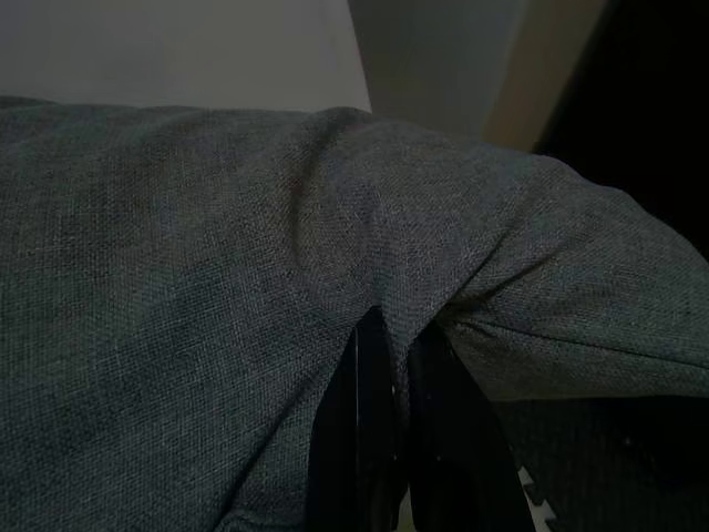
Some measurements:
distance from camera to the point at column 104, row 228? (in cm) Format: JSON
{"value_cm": 11.1}
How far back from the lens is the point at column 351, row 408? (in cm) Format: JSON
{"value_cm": 7.4}
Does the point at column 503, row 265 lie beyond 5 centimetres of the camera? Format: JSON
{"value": true}
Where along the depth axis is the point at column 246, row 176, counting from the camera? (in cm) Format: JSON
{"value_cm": 12.3}
